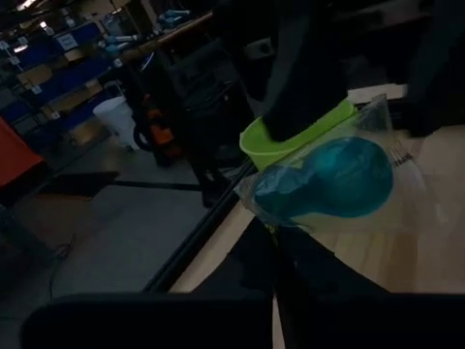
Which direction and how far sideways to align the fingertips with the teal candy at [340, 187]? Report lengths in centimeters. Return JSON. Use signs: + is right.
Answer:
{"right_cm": 1.5}
